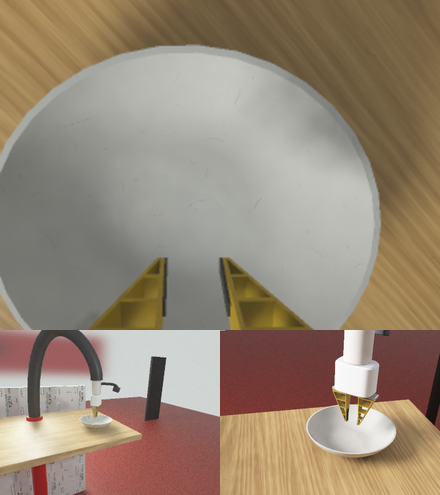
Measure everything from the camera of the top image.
<question>how far away is the bowl at pixel (180,195) from the camera in this shot
Measure in cm. Answer in JSON.</question>
<answer>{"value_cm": 21.0}</answer>
<question>Which is closer: pixel (95,283), pixel (28,219)? Answer in JSON.</question>
<answer>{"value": "pixel (28,219)"}</answer>
<question>Find the distance between pixel (180,265) and the camera. Measure in cm. Answer in JSON.</question>
<answer>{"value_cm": 22.6}</answer>
